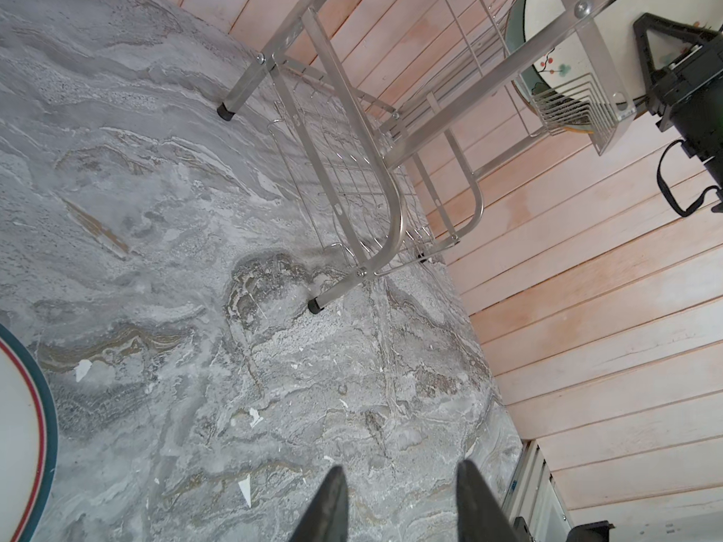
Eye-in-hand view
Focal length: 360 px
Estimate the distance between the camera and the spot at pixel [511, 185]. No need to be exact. Around 72 cm
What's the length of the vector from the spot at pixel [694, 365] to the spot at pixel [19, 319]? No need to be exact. Around 86 cm
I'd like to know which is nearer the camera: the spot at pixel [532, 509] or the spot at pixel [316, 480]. The spot at pixel [316, 480]
